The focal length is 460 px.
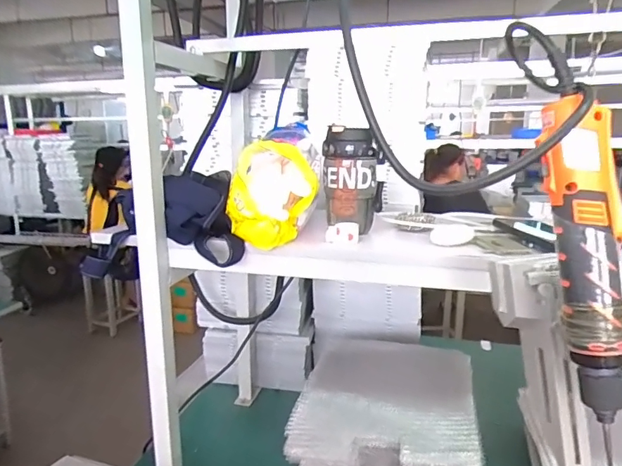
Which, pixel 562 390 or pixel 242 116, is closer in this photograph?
pixel 562 390

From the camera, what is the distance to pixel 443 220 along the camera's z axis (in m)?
0.747

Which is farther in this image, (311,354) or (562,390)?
(311,354)

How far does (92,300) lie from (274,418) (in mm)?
1930

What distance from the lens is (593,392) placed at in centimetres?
30.4

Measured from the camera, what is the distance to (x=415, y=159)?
97.3cm

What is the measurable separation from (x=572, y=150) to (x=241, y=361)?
2.893 feet

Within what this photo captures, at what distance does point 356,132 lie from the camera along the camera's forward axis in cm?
63.4

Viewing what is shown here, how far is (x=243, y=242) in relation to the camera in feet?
2.116

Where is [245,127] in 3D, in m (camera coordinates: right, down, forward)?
(-0.132, -0.213, 0.923)

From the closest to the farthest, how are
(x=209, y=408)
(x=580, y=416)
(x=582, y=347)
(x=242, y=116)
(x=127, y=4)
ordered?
(x=582, y=347), (x=580, y=416), (x=127, y=4), (x=242, y=116), (x=209, y=408)

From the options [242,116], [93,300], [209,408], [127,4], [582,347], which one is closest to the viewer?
[582,347]

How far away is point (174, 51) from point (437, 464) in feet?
2.276

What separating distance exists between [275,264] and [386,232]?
0.608ft

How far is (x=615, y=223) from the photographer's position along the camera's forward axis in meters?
0.296

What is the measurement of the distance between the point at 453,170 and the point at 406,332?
1.581 m

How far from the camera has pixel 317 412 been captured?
73.6 cm

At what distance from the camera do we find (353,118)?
100.1 cm

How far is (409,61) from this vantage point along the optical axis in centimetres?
93.3

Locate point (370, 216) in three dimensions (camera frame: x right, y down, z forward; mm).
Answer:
(89, -24, 687)

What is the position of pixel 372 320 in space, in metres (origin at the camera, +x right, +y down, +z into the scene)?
(0.147, 0.207, 1.084)

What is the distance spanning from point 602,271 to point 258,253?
0.443m

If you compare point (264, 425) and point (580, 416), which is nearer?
point (580, 416)
